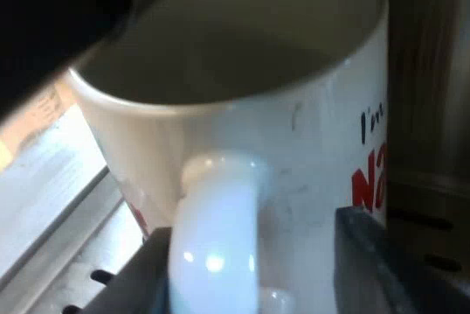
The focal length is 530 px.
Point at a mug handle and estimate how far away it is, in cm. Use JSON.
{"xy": [213, 296], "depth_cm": 9.6}
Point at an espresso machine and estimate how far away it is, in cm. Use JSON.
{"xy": [446, 268], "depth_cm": 17.8}
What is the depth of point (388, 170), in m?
0.21
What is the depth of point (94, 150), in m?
0.26
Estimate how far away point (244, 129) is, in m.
0.11
